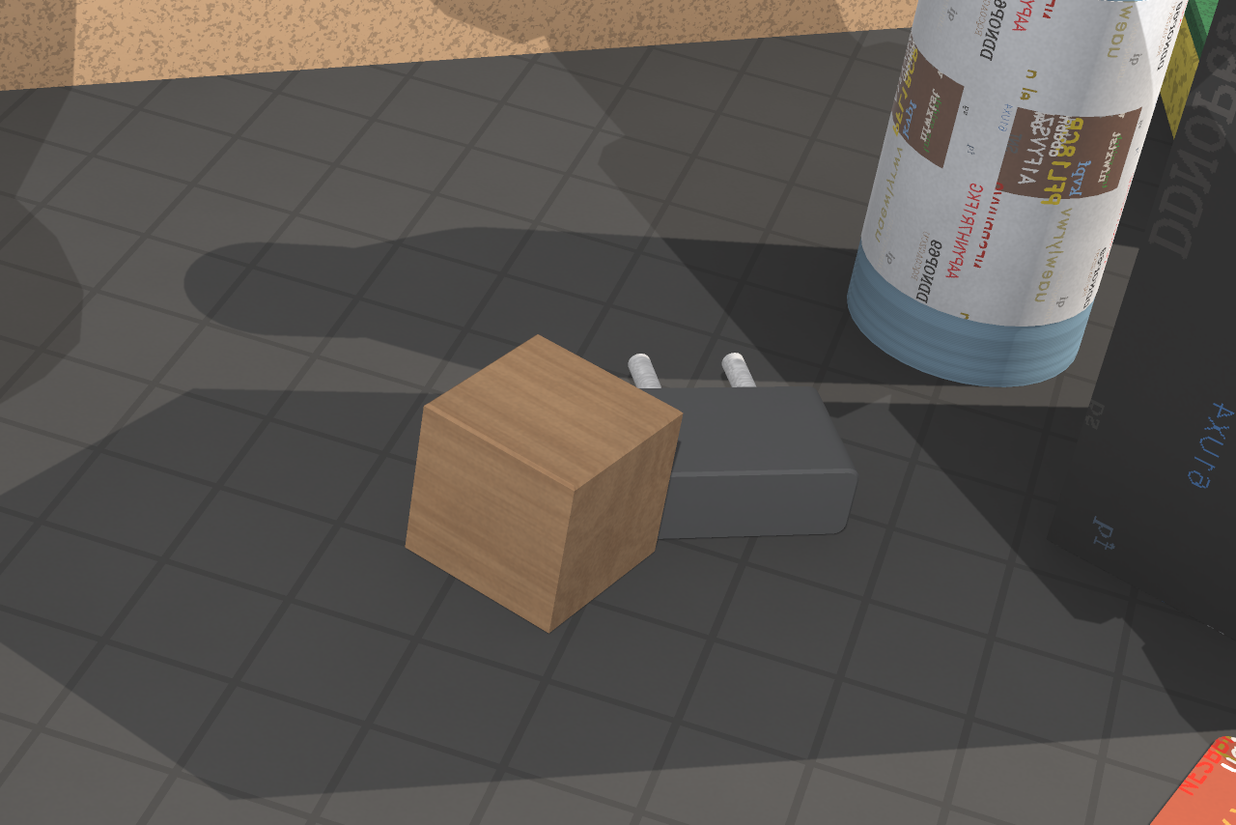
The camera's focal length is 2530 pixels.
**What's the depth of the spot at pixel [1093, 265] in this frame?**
505 mm

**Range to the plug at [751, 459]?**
453 mm

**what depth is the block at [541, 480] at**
415 mm

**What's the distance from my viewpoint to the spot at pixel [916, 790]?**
412 mm

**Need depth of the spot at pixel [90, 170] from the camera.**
527 mm

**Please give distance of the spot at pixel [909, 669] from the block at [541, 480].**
74 mm

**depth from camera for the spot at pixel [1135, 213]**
581 mm

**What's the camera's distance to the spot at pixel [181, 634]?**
415 mm

